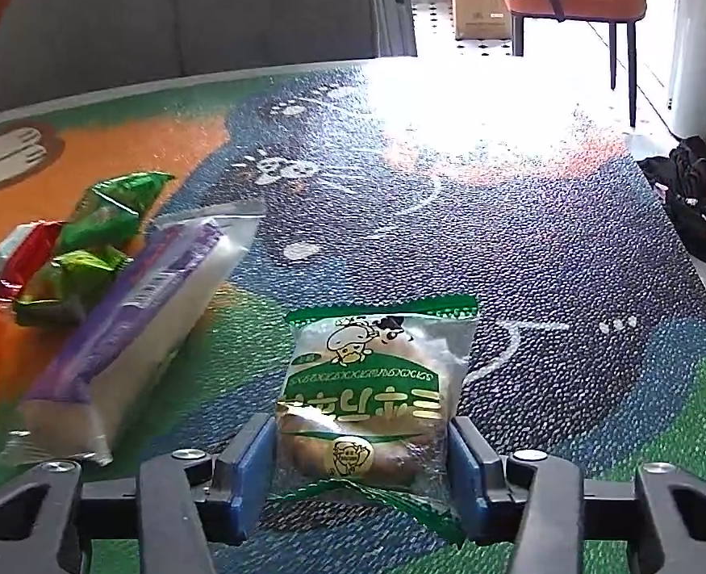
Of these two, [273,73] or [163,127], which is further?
[273,73]

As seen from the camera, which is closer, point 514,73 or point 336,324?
point 336,324

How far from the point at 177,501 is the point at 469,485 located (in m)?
0.05

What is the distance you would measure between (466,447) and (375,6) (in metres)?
0.53

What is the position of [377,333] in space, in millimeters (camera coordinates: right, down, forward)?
(6, 12, 155)

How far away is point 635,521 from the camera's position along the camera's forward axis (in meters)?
0.08

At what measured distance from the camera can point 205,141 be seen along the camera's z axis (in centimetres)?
38.7

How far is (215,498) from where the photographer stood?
95mm

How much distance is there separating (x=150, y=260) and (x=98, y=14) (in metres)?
0.53

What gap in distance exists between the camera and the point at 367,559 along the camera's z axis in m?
0.17

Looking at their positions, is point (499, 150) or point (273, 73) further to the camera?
point (273, 73)

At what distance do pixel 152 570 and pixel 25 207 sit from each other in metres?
0.37

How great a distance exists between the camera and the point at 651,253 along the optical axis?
26.0 cm

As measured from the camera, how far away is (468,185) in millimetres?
314

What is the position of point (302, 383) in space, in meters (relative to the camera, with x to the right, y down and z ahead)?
(-0.013, 0.024, 0.150)

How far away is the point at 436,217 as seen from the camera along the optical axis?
11.67 inches

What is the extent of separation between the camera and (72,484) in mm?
82
